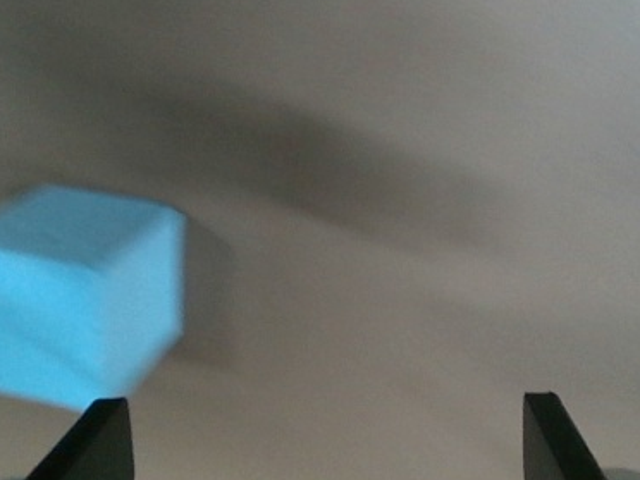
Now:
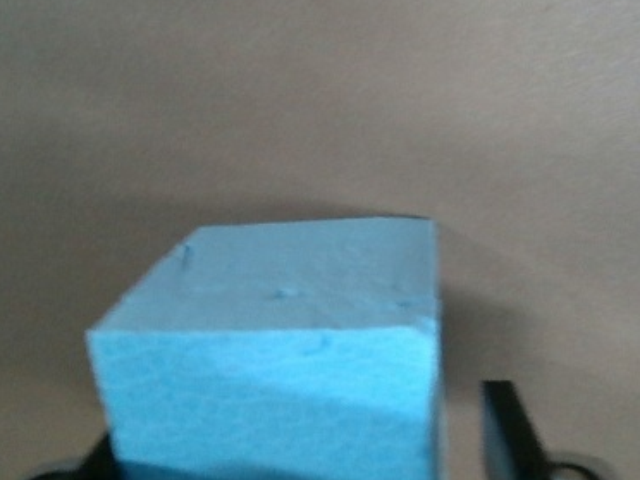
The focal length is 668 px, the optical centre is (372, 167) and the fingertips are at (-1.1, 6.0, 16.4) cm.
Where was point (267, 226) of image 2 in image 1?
[79, 188]
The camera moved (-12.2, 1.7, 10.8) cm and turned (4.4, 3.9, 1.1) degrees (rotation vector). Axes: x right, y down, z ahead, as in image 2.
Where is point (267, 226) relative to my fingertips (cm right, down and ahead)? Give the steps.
Match in image 1: (79, 188)
Lens distortion: small
Corrected for the turn = (79, 188) rotated by (-4.4, -3.9, -1.1) degrees = (22, 247)
Disparity in x = 22 - 267 = -245 px
Pixels from centre = 22 - 372 = -350 px
Depth = (focal length * move right - pixels from centre * move ahead) / disparity = (668 * (-12.2) - (-350) * 10.8) / (-245) = (-8149.6 - (-3780)) / (-245) = -4369.6 / (-245) = 17.8 cm
Right of the camera = (x - centre x) * depth / focal length = (267 - 372) * 17.8 / 668 = -2.8 cm
Down from the camera = (y - centre y) * depth / focal length = (226 - 167) * 17.8 / 668 = 1.6 cm
Offset = (right, down, depth) - fingertips = (-2.8, 1.6, 17.8) - (-1.1, 6.0, 16.4) = (-1.7, -4.4, 1.4) cm
Between the fingers? no
